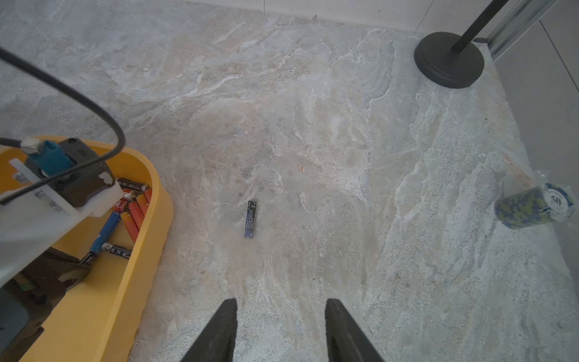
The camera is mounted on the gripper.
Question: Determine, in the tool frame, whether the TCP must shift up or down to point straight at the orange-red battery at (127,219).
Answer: Down.

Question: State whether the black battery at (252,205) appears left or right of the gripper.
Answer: Left.

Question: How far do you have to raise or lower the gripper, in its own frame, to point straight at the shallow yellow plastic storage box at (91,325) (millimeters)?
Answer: 116 mm down.

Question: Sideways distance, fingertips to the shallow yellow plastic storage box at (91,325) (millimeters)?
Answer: 193 mm left.

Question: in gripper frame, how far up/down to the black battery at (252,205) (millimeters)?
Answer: 38 mm down.

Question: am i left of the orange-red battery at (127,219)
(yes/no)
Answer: No.

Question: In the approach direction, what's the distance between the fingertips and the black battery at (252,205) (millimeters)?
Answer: 153 mm.

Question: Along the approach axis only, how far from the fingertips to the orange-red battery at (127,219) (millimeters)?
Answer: 131 mm.

